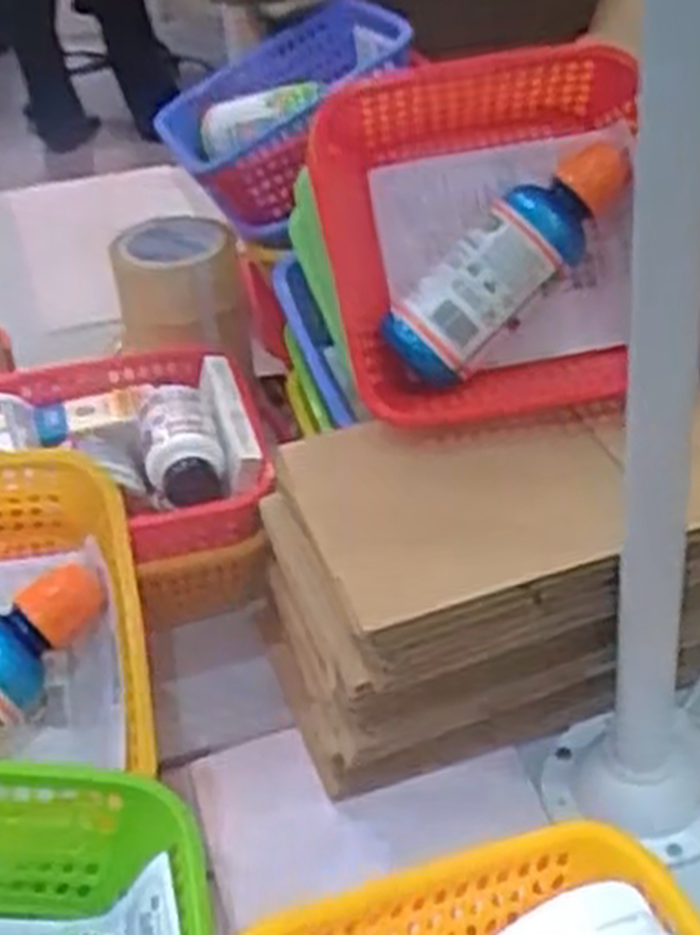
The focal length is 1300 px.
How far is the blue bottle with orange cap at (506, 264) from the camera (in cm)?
87.0
